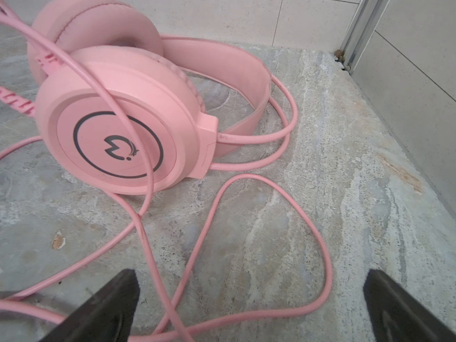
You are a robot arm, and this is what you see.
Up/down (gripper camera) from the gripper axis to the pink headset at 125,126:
Up.
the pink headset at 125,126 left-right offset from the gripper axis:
6.7 centimeters left.
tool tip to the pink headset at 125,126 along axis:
6.2 centimeters.
